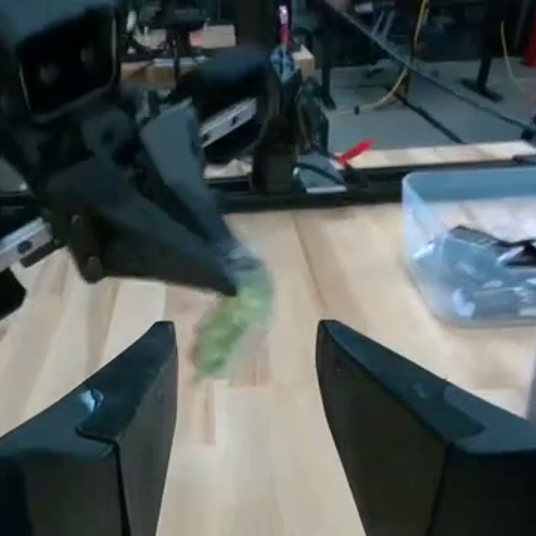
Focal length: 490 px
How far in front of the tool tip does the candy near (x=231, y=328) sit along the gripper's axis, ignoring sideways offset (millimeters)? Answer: 65 millimeters
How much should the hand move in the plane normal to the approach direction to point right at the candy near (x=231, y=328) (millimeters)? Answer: left by 4 millimeters, down by 30 millimeters
